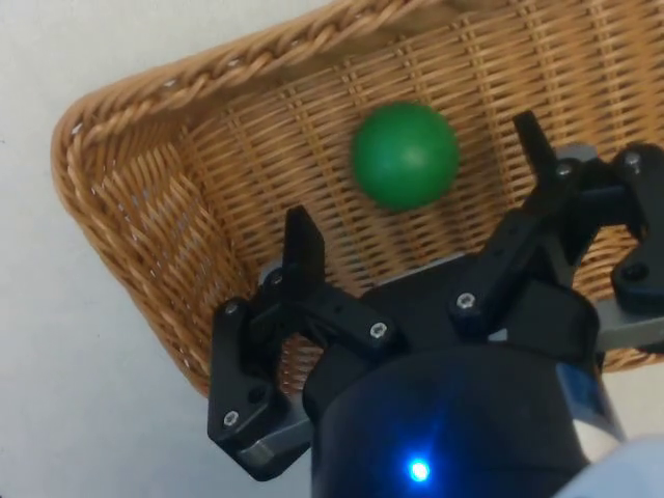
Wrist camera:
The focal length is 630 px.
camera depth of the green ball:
0.25 metres
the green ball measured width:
0.04 metres
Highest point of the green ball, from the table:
0.05 metres
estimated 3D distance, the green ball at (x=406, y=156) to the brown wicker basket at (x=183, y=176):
0.11 metres
